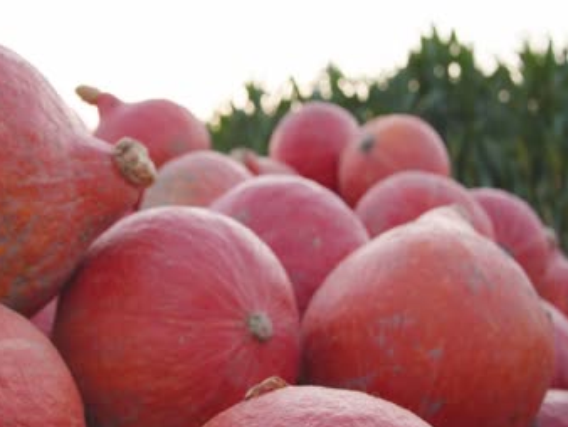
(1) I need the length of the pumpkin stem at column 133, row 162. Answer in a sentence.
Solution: End to end, the pumpkin stem at column 133, row 162 spans about 0.037 metres.
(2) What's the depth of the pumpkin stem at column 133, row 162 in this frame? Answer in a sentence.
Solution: The distance between the lens and the pumpkin stem at column 133, row 162 is 0.931 metres.
